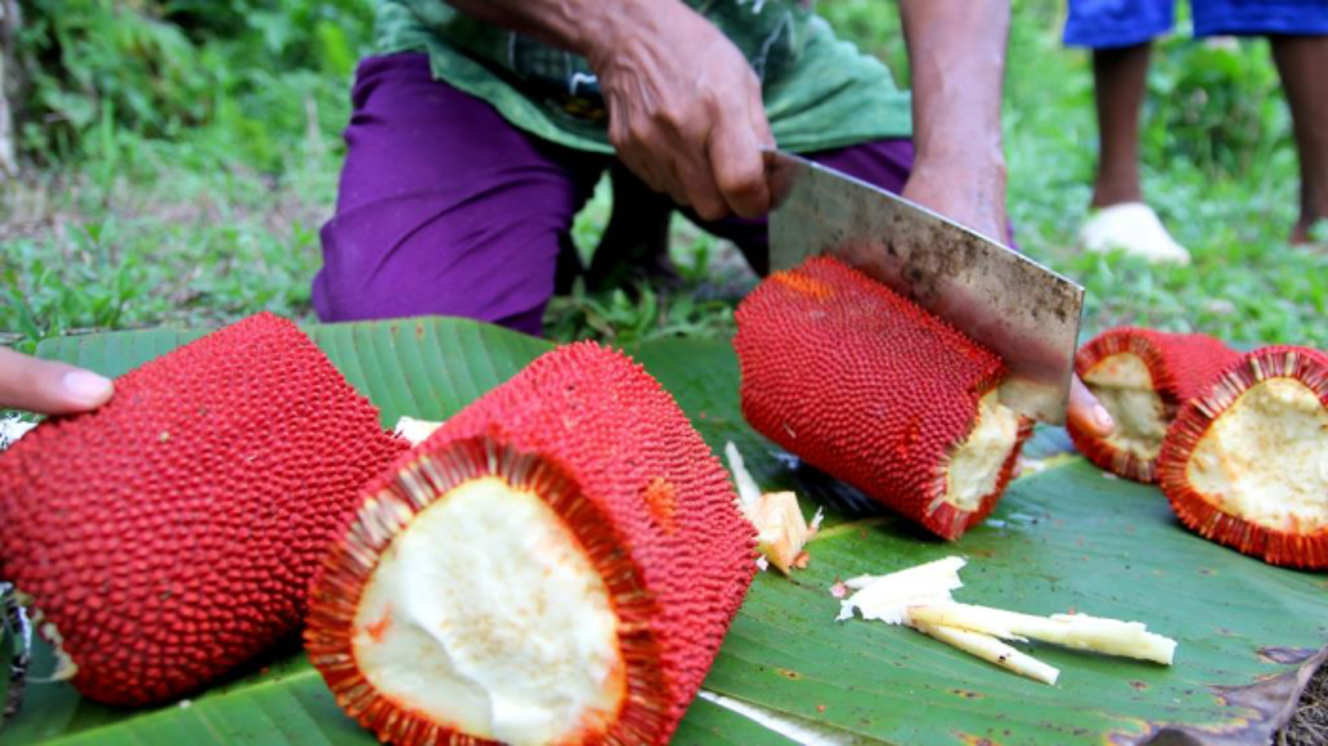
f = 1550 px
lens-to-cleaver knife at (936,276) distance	33.7in.
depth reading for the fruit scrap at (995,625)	29.0in.
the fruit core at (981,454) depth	33.4in.
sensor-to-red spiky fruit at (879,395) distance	32.7in.
